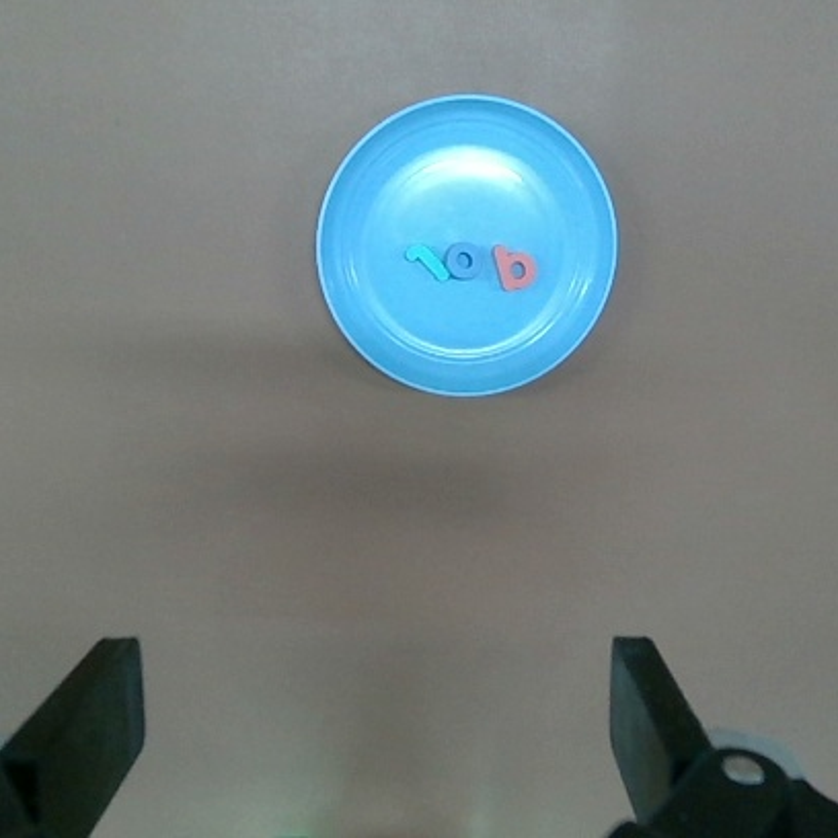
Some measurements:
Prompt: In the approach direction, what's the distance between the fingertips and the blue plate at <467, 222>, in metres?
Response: 0.387 metres

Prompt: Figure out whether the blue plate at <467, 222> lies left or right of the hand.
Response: right

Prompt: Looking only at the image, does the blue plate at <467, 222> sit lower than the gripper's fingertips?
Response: no

